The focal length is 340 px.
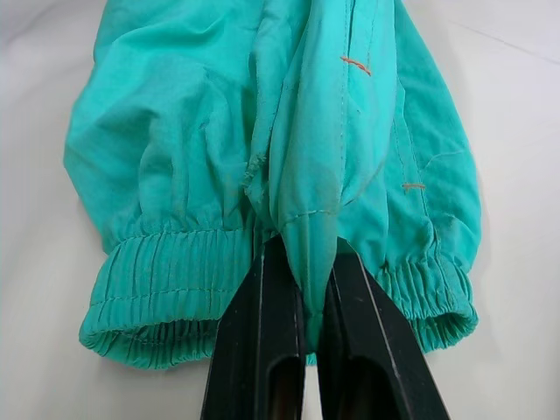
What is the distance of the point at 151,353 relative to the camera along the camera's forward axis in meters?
0.107

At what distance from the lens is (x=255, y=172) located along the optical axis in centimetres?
9.6

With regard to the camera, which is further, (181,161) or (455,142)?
(455,142)

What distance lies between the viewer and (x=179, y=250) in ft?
0.339

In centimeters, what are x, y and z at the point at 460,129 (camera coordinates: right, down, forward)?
(8.8, -3.8, 16.7)

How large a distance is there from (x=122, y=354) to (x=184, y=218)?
4.7 cm

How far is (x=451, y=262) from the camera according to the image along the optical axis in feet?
0.396

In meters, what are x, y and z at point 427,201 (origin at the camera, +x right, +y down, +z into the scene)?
(0.060, -0.002, 0.140)

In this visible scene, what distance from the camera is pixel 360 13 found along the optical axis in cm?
12.2

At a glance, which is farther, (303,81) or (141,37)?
(141,37)

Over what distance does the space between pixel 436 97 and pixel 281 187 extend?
0.441 feet

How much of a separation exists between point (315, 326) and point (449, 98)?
0.515 feet

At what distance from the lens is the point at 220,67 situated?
14.5cm

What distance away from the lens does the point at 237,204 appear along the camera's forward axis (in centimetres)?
10.7

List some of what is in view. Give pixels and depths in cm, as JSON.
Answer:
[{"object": "shorts", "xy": [308, 231], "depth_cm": 6.8}]

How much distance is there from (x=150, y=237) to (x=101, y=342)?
35 mm

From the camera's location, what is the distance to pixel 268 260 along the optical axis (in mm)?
70
